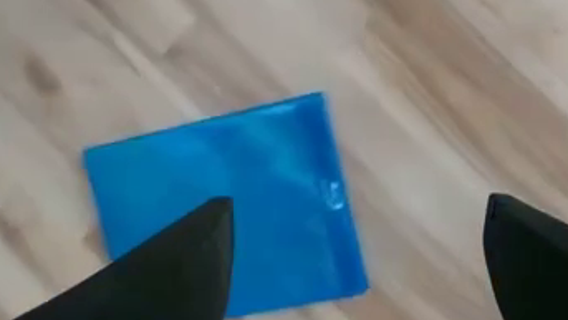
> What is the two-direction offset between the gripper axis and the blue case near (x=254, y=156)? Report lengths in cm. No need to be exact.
Left by 5 centimeters, down by 9 centimeters.
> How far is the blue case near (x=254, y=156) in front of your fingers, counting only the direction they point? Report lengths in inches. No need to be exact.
9 inches.
